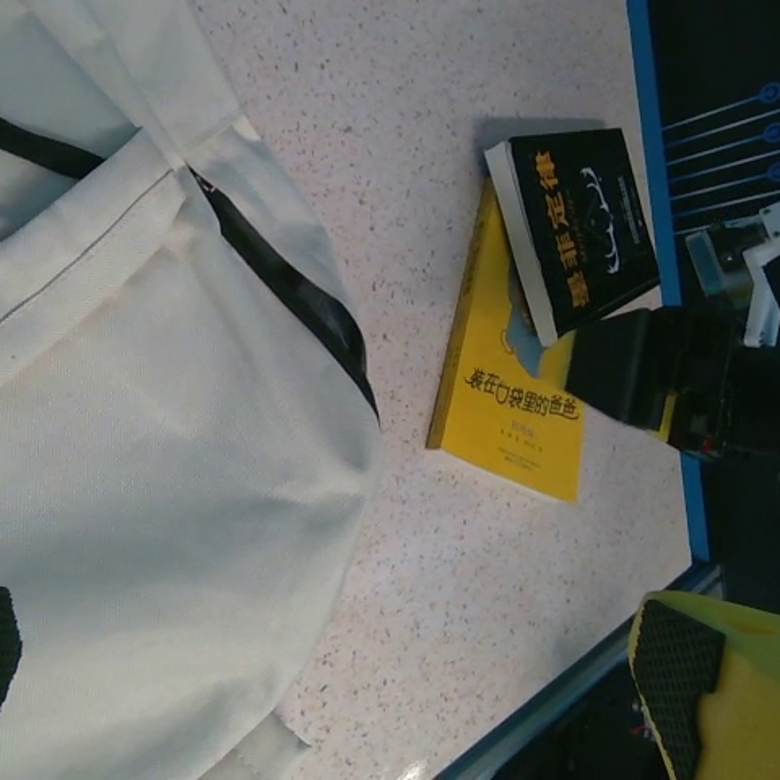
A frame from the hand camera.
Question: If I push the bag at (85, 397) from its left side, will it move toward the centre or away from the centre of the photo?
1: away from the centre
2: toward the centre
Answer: 2: toward the centre

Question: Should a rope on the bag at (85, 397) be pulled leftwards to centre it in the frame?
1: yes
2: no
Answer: 2: no

